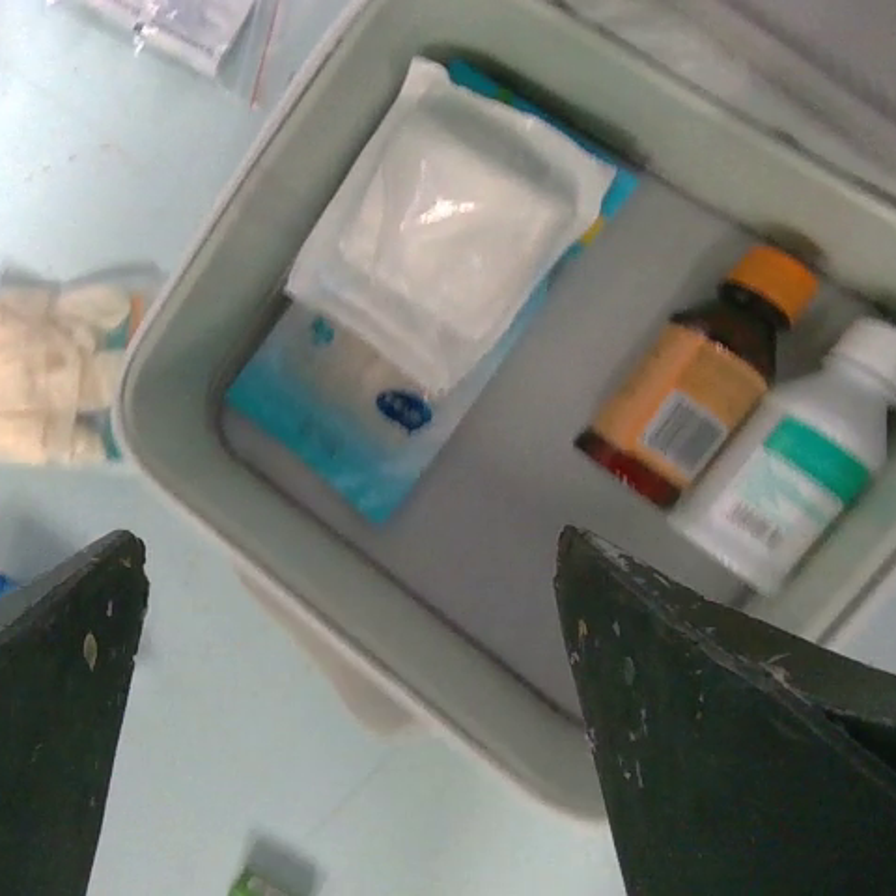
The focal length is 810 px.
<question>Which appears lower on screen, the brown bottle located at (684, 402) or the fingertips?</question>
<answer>the fingertips</answer>
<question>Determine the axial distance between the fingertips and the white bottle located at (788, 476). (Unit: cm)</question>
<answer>approximately 8.6cm</answer>
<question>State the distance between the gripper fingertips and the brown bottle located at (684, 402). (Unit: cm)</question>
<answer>approximately 18.2cm</answer>
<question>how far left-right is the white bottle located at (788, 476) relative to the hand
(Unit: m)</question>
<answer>right by 0.151m</answer>
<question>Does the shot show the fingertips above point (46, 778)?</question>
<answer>yes</answer>
